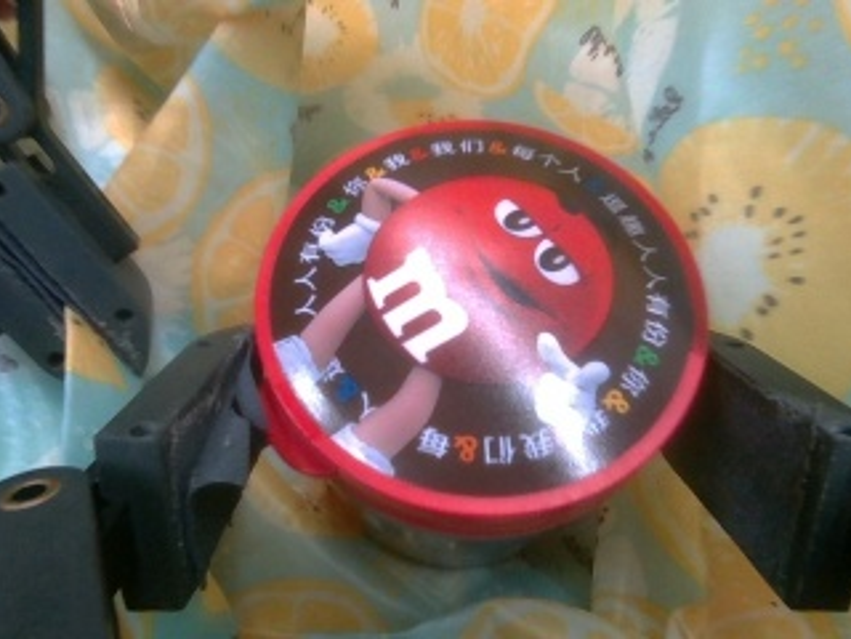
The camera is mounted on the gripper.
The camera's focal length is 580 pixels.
I'm about to grab the red lid. How wide is it? (Unit: meters)
~0.061 metres
what is distance of the red lid to the camera
(Unit: meters)
~0.076 metres
